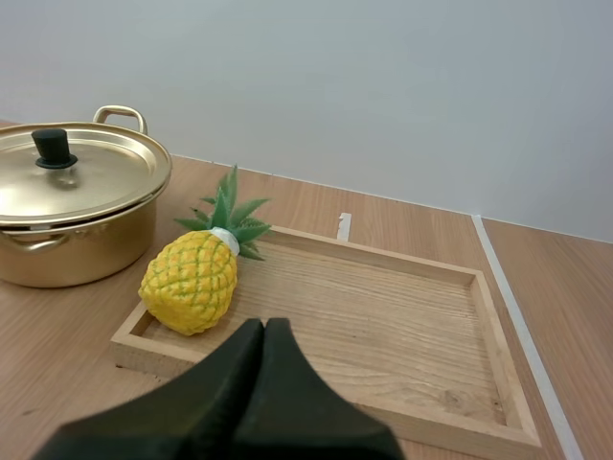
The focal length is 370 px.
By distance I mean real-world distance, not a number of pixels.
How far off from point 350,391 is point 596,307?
28.7cm

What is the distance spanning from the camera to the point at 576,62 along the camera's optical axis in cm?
36.2

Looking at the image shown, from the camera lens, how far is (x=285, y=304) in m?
0.292

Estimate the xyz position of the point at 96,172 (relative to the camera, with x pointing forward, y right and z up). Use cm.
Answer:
(28.9, -16.7, 4.8)

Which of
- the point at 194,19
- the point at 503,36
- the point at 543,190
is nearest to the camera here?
the point at 503,36

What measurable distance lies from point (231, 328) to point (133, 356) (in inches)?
2.57

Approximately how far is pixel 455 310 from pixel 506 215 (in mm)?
218

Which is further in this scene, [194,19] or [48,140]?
[194,19]

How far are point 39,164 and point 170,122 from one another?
0.218 metres

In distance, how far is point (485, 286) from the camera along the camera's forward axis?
325 mm

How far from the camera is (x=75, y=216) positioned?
241 mm

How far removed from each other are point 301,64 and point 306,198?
151mm

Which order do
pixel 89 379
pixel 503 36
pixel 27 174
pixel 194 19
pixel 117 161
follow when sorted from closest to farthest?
pixel 89 379 → pixel 27 174 → pixel 117 161 → pixel 503 36 → pixel 194 19

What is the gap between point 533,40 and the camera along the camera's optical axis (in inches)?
14.07

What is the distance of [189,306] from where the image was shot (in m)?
0.223

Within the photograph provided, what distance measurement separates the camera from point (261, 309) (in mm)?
285

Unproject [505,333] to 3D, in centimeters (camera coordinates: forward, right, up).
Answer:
(31.2, 16.6, -8.4)

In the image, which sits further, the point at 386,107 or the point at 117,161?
the point at 386,107

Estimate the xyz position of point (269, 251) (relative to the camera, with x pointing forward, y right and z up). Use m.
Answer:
(0.344, -0.036, -0.016)

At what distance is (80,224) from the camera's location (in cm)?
24.5

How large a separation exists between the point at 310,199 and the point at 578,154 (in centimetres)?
30.7

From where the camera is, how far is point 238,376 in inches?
3.05

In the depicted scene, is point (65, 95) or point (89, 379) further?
point (65, 95)
